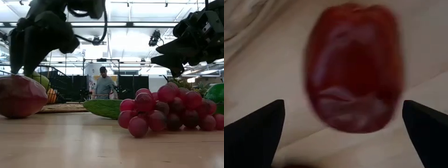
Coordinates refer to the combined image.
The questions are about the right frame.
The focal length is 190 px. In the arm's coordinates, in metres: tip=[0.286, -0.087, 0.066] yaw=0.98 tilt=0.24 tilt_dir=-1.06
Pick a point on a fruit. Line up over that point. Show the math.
Fruit: at (354, 65)
Spot straight below the gripper: (346, 101)
Offset right in the image ≈ 0.003 m
Offset up in the image ≈ 0.020 m
Image right, in the arm's axes = (cos(yaw), sin(yaw)) = (cos(0.98), sin(0.98)) = (0.557, 0.830)
Image up, in the arm's axes = (-sin(yaw), cos(yaw)) = (-0.830, 0.557)
Move = offset right × image right + offset up × image up = 0.003 × (0.557, 0.830) + 0.020 × (-0.830, 0.557) = (-0.015, 0.014) m
Target = tip + move = (0.286, -0.087) + (-0.015, 0.014) = (0.271, -0.073) m
Distance to move = √((-0.015)² + 0.014²) = 0.021 m
Lined up already (within 0.02 m)? 0.021 ≥ 0.02, so no
